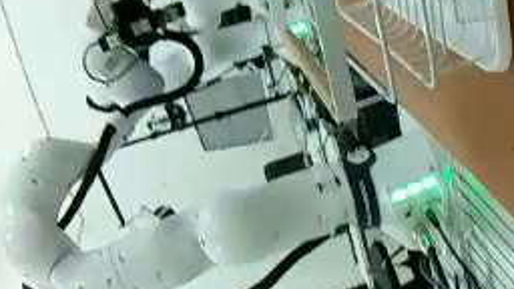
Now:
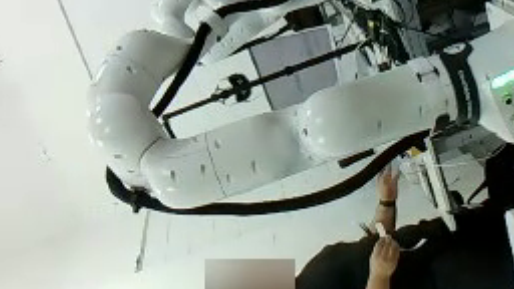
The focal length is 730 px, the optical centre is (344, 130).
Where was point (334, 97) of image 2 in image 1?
[229, 207]
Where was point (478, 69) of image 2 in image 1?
[380, 180]
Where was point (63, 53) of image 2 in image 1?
[5, 65]
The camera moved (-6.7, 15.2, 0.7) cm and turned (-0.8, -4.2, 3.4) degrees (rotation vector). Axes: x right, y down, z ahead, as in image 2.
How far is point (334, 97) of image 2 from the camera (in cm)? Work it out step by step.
Same point in image 1: (229, 207)
Lens distortion: small
Without the rotation = (229, 207) rotated by (0.8, 4.2, -3.4) degrees = (288, 201)
Disparity in y = 201 − 97 = 104 px
Pixels from centre = 201 − 130 = 71 px
Depth = (focal length × move down − pixels from centre × move ahead) ÷ disparity = (730 × 15.2 − 71 × 0.7) ÷ 104 = (11096 − 49.7) ÷ 104 = 11046.3 ÷ 104 = 106.2 cm
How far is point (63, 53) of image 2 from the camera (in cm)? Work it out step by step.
Same point in image 1: (5, 65)
Lens distortion: too large to triangulate
Depth ≈ 477.8 cm
